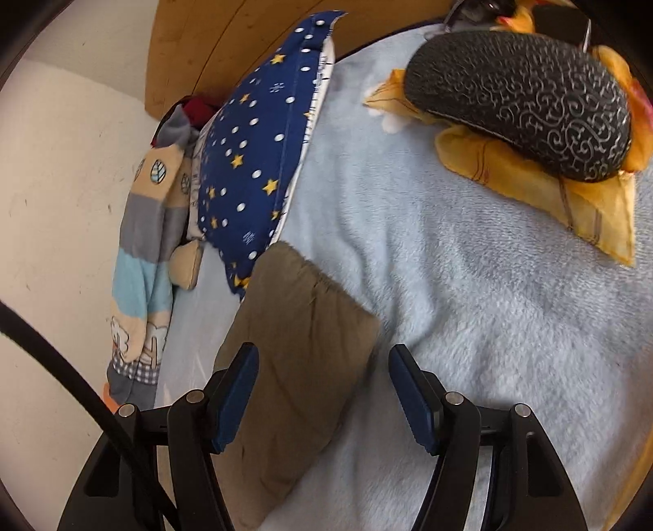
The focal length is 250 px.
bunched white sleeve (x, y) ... Can't see any bunched white sleeve.
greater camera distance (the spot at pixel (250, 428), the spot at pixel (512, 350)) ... The spot at pixel (250, 428).
